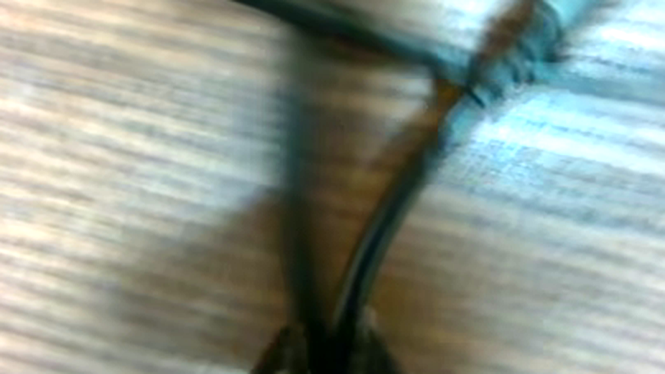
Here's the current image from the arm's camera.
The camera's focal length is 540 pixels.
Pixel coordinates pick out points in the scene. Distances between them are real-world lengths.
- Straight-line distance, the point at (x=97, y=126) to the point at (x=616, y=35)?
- around 8.9 cm
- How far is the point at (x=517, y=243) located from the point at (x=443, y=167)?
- around 1.8 cm
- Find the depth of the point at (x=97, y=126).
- around 9.4 cm
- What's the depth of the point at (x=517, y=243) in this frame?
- around 9.2 cm
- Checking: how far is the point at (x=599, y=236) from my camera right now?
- around 9.1 cm
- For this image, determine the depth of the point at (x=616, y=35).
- around 8.5 cm
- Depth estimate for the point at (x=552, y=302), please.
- around 9.3 cm
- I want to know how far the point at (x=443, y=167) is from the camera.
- around 9.1 cm
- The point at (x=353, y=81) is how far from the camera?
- around 8.9 cm
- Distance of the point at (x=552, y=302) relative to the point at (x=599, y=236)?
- around 1.4 cm
